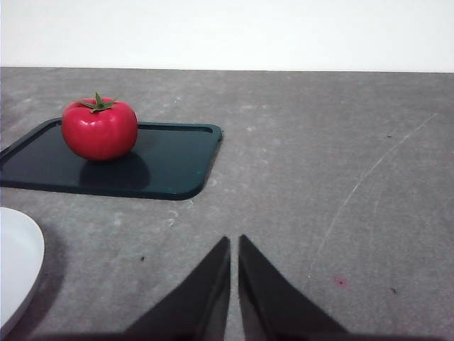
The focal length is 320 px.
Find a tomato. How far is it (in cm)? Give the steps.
Pixel: (98, 126)
Endpoints: (99, 96), (99, 160)
Size in pixels = 160 - 96 = 64 px
Real size ~ 7.6 cm
Distance from the camera = focal length * real size / size in pixels = 320 * 7.6 / 64 = 38.0 cm
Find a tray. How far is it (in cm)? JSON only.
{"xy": [169, 161], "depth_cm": 38.7}
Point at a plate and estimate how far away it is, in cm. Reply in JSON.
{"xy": [23, 241], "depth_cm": 27.6}
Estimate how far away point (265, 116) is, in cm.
50.0
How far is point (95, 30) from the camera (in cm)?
69.0
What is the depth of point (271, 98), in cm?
56.3
